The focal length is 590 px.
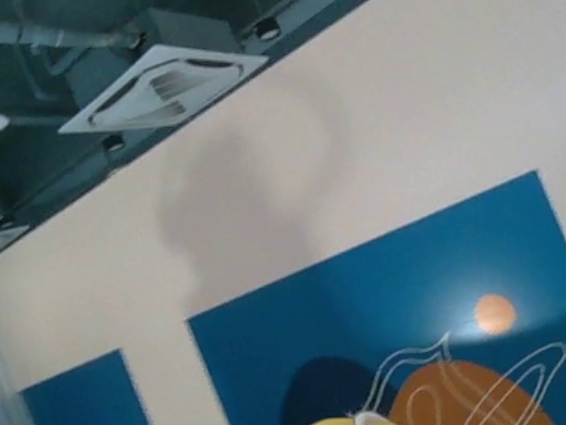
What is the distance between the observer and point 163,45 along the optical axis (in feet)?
9.937

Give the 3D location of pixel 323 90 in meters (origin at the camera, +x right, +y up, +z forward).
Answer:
(0.037, 0.110, 0.533)

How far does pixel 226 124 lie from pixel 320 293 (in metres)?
0.193

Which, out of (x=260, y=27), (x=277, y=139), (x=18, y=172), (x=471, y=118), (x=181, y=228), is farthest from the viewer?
(x=18, y=172)

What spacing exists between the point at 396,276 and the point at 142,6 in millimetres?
3493

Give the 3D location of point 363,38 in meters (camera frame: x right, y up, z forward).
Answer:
(0.070, 0.149, 0.504)

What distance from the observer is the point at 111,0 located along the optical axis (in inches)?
137.09

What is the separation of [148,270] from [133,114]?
2978 millimetres

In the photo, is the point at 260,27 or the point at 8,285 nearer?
the point at 8,285

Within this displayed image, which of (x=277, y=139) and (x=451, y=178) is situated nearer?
(x=451, y=178)

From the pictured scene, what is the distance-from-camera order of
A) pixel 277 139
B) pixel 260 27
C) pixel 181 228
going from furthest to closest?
pixel 260 27 → pixel 181 228 → pixel 277 139

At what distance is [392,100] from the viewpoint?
1.627ft

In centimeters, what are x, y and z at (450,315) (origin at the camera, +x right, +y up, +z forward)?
(14.3, -8.8, 48.7)

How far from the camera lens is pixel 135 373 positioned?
28.79 inches

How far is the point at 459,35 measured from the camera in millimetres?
456

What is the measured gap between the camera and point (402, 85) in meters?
0.489

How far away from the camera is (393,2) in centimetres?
48.4

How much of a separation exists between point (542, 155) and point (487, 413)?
22.3 cm

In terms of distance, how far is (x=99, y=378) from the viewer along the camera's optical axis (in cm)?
77.2

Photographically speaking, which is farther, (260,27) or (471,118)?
(260,27)

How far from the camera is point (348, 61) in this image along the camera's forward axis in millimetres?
515

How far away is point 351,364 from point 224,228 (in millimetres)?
191
